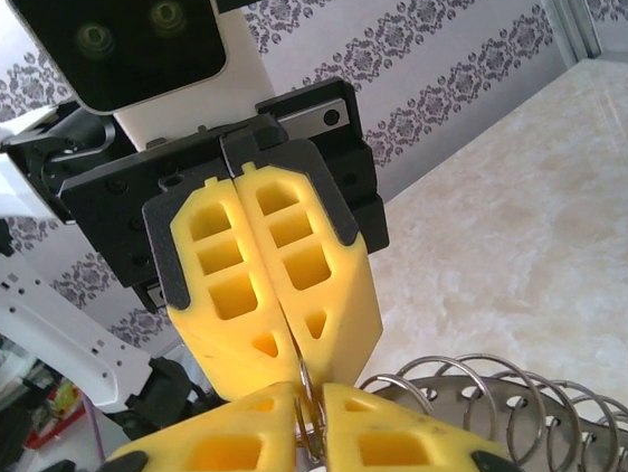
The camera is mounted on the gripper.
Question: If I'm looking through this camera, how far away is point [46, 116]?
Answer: ~26.6cm.

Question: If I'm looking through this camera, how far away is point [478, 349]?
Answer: ~42.8cm.

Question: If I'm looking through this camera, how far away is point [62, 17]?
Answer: ~10.0cm.

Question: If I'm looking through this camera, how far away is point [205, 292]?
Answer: ~10.5cm.

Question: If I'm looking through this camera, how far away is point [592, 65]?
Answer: ~66.6cm.

